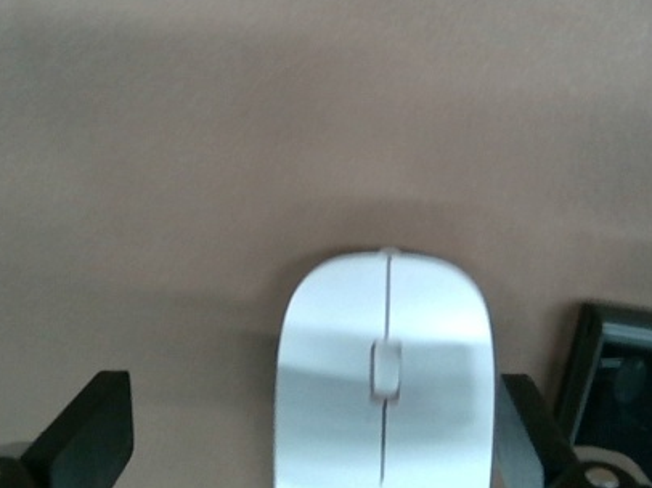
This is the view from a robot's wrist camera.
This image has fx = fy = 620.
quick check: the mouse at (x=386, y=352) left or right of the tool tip right
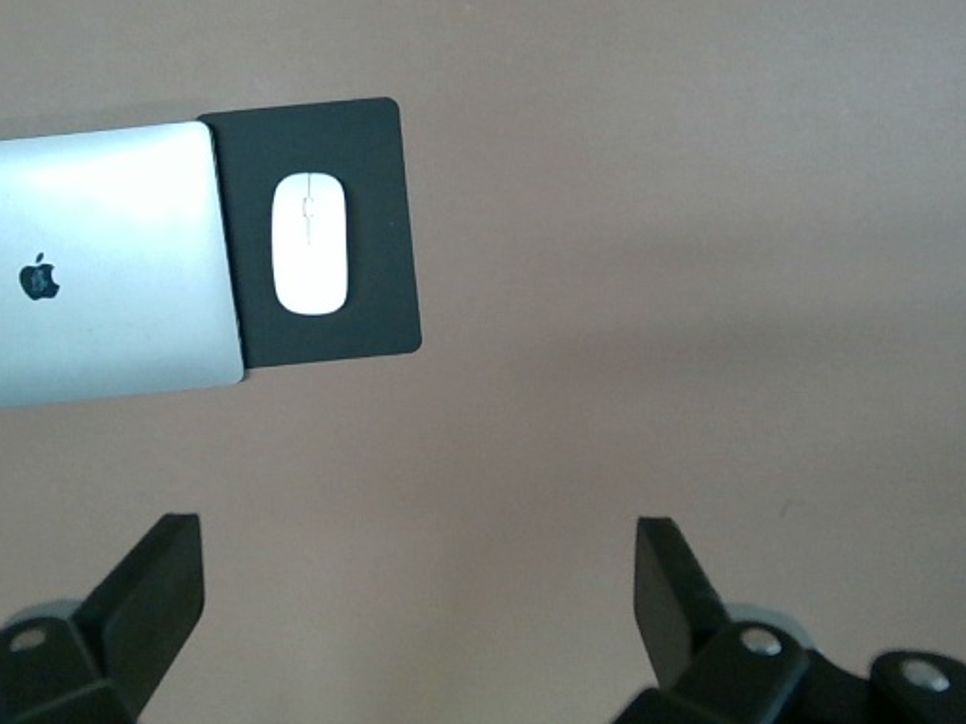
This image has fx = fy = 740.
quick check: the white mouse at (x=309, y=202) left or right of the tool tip left
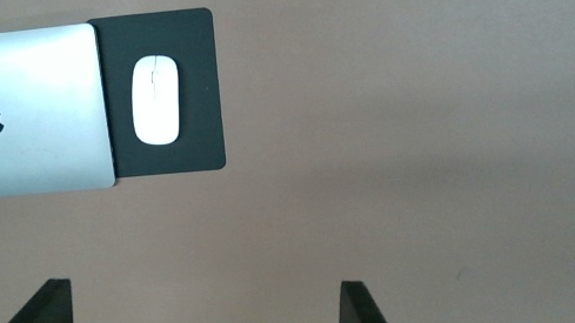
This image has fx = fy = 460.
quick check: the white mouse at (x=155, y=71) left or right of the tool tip left
